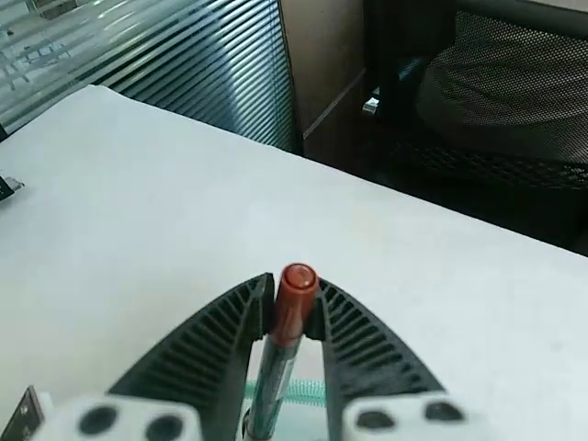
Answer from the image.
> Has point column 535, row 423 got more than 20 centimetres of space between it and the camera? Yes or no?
yes
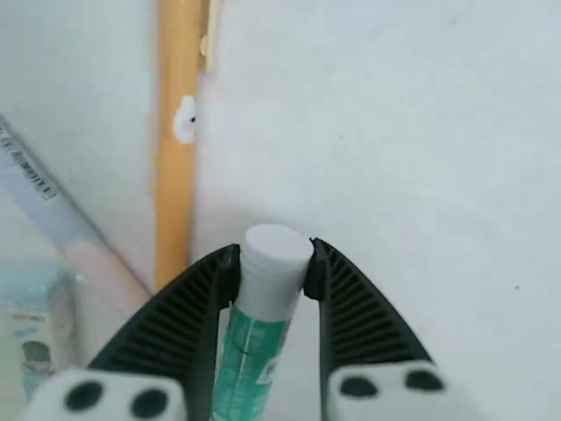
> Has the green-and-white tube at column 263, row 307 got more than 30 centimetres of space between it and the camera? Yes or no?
no
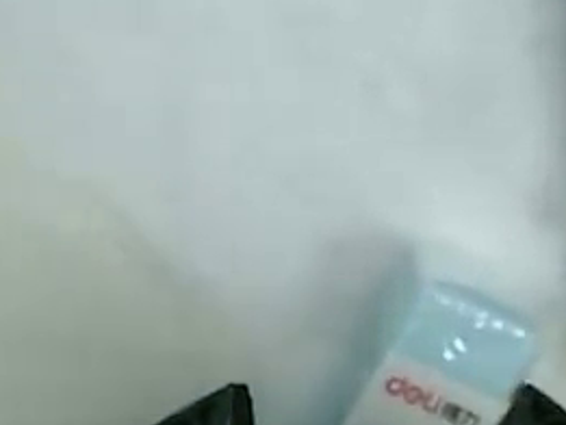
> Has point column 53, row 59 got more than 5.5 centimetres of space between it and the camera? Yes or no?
yes
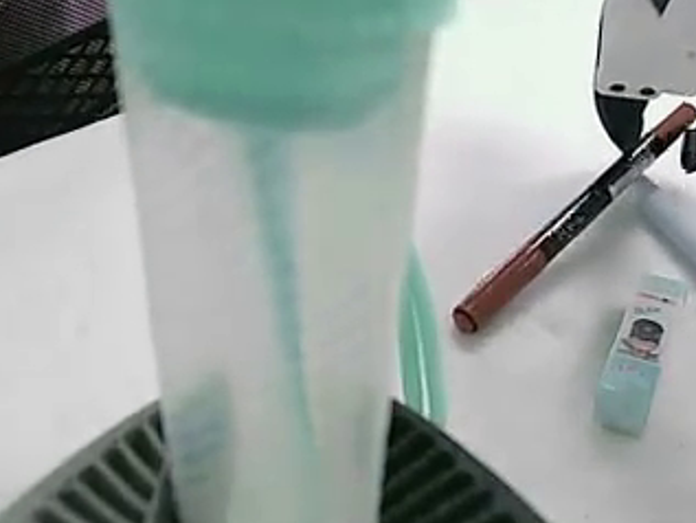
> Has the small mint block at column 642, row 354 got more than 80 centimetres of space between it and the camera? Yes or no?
no
